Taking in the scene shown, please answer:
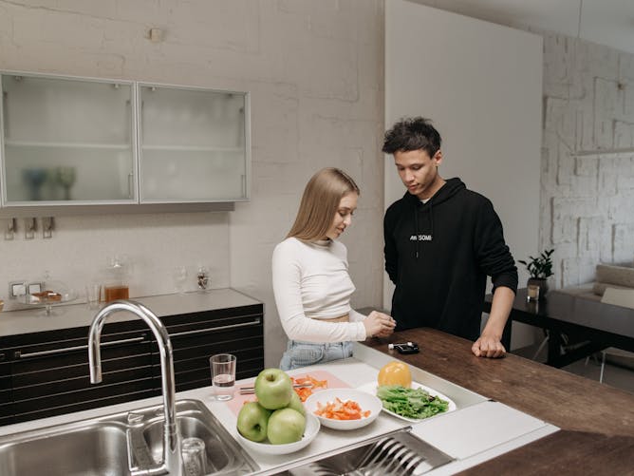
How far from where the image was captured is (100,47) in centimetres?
293

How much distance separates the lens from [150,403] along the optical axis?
1457mm

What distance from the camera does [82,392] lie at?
2.51 meters

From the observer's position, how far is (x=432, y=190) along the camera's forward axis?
234 centimetres

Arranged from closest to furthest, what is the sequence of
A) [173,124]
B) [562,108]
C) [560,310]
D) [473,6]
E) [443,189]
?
[443,189] → [173,124] → [560,310] → [473,6] → [562,108]

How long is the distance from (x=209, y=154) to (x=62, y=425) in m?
1.96

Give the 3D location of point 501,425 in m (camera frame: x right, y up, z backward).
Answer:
(0.45, -0.46, -1.29)

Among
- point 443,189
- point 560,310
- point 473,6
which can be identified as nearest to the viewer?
point 443,189

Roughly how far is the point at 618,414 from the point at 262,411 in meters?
0.92

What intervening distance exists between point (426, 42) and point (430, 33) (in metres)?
0.08

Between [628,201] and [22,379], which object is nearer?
[22,379]

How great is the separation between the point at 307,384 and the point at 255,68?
2490mm

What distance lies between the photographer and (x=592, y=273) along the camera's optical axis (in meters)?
5.89

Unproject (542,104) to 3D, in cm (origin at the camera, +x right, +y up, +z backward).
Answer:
(219, 130, -512)

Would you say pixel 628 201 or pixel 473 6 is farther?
pixel 628 201

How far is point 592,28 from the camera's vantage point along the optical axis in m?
5.19

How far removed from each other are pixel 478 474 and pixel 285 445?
41cm

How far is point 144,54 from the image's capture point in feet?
10.0

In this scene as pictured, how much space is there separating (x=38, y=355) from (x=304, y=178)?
6.64 feet

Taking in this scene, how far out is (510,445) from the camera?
1.20 meters

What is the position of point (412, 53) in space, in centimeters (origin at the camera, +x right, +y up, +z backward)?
(71, 138, -391)

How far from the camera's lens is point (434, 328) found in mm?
2279

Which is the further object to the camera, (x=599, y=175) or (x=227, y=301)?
(x=599, y=175)
